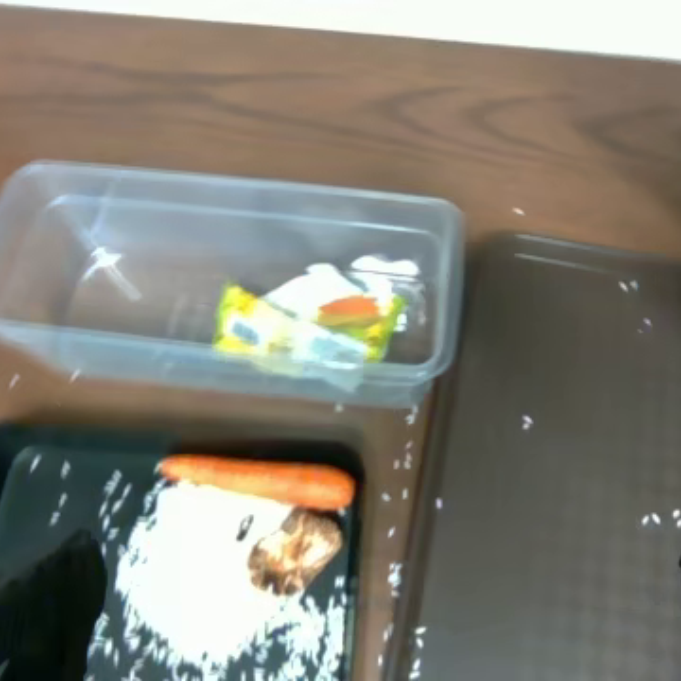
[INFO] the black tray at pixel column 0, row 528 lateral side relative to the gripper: Left.
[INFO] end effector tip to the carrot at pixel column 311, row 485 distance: 13 in.
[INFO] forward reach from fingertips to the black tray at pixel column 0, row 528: 10 in.
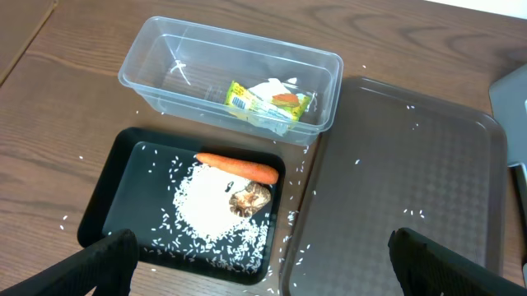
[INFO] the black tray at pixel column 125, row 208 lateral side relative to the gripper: Left.
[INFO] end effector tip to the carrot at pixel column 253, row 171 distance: 13 in.
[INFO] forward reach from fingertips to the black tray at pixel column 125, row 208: 10 in.
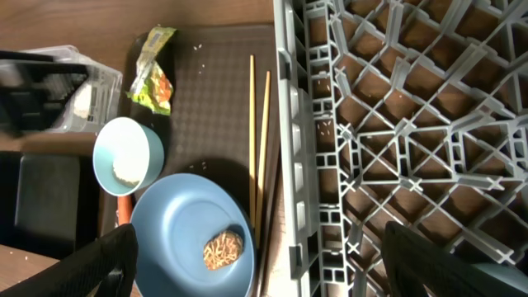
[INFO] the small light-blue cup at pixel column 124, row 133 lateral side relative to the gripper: Left.
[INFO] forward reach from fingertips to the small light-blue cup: 13 in.
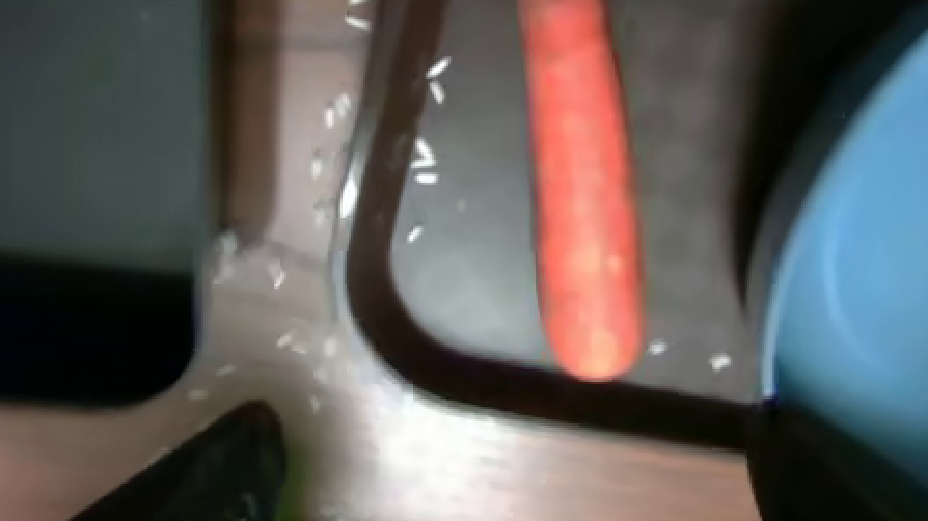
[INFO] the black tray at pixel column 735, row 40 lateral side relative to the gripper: Right.
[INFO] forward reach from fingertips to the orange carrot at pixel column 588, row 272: 3 in.
